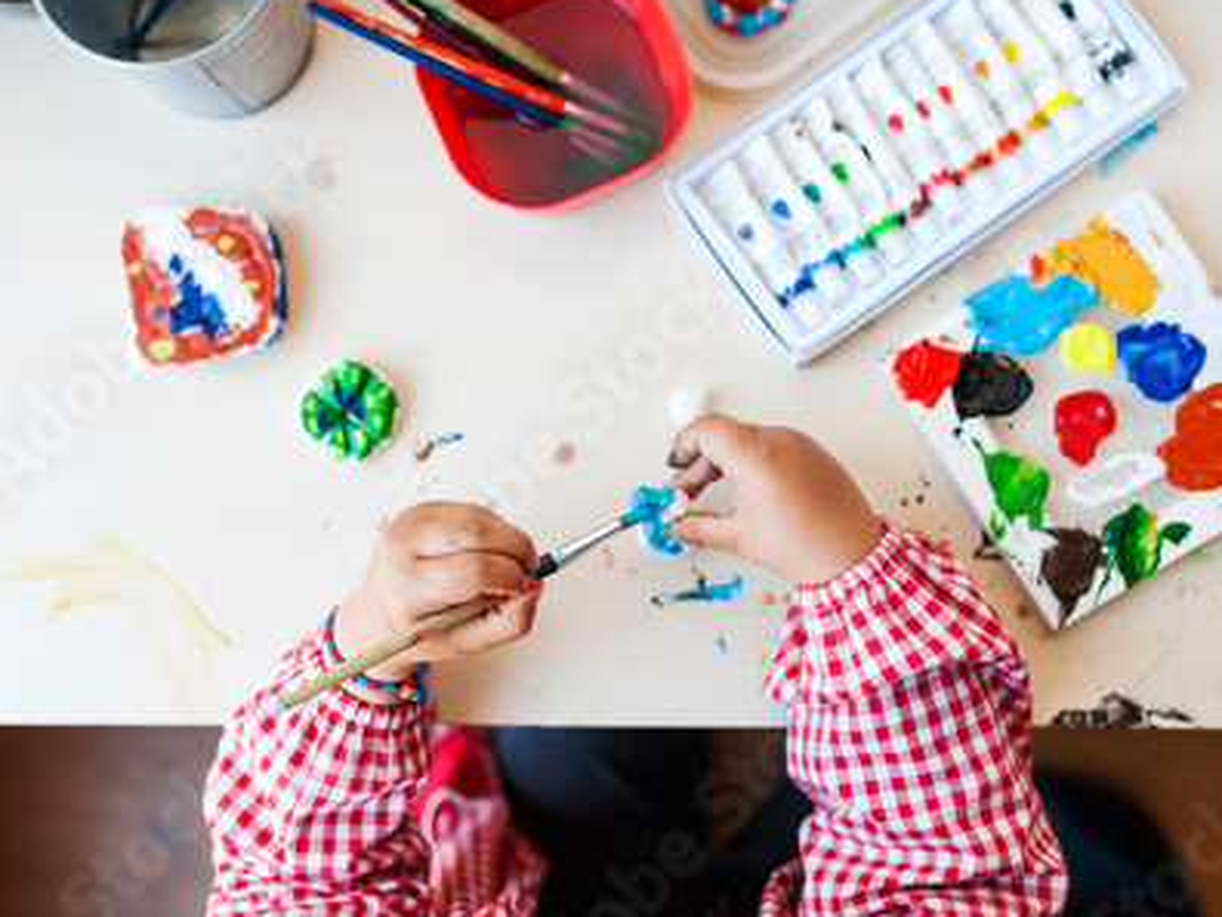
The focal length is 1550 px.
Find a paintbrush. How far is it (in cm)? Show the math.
Position in the image: (458, 612)
Endpoints: (282, 705), (652, 510)
Size in the image = sqrt((652 - 282)^2 + (705 - 510)^2) = 418 px
Actual size: about 16.8 cm
Distance from the camera = focal length * actual size / size in the image = 1550 * 16.8 / 418 = 62.3 cm
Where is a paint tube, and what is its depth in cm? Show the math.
Position in the image: (859, 180)
Endpoints: (810, 103), (905, 257)
Size in the image = sqrt((905 - 810)^2 + (257 - 103)^2) = 181 px
Actual size: about 8.1 cm
Distance from the camera = focal length * actual size / size in the image = 1550 * 8.1 / 181 = 69.4 cm
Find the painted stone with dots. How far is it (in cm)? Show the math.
Position in the image: (202, 282)
Endpoints: (124, 260), (285, 310)
Size in the image = sqrt((285 - 124)^2 + (310 - 260)^2) = 169 px
Actual size: about 7.6 cm
Distance from the camera = focal length * actual size / size in the image = 1550 * 7.6 / 169 = 69.7 cm
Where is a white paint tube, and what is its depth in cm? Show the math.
Position in the image: (884, 162)
Endpoints: (834, 81), (933, 242)
Size in the image = sqrt((933 - 834)^2 + (242 - 81)^2) = 189 px
Actual size: about 8.4 cm
Distance from the camera = focal length * actual size / size in the image = 1550 * 8.4 / 189 = 68.9 cm
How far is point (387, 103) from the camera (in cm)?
72.3
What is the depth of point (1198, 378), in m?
0.676
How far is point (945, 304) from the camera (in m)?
0.696
